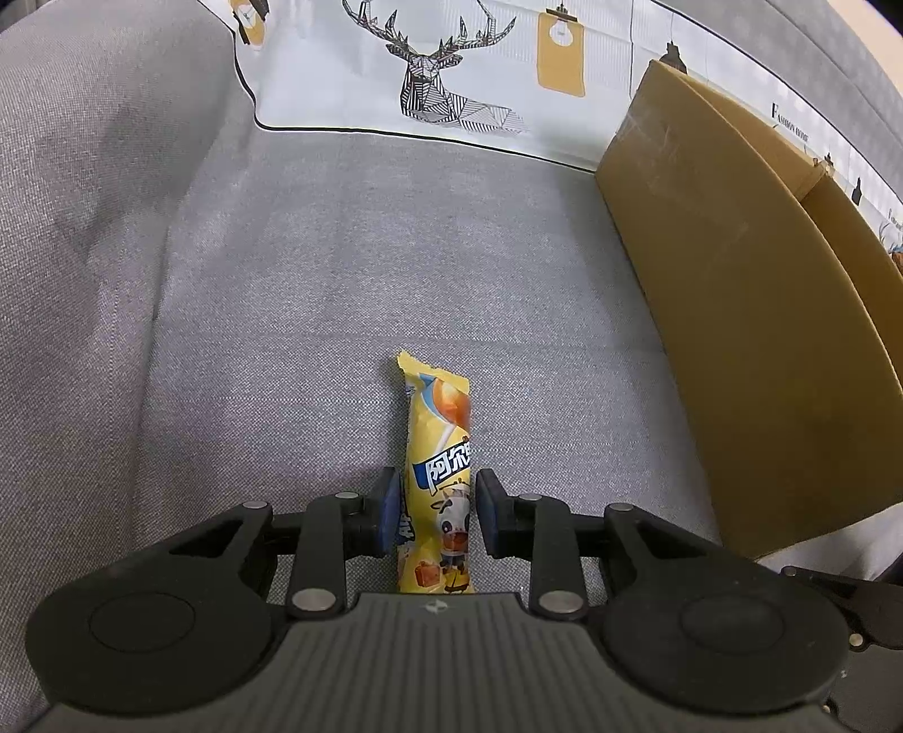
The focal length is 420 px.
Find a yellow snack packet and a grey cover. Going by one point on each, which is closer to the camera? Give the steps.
Yellow snack packet: at (434, 525), depth ≈ 13.4 cm
Grey cover: at (214, 288), depth ≈ 20.3 cm
Depths: 13.4 < 20.3
Answer: yellow snack packet
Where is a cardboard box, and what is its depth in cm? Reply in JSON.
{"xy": [772, 291], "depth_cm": 16.3}
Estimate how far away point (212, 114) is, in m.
0.198
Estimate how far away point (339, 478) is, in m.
0.168
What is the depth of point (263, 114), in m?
0.270
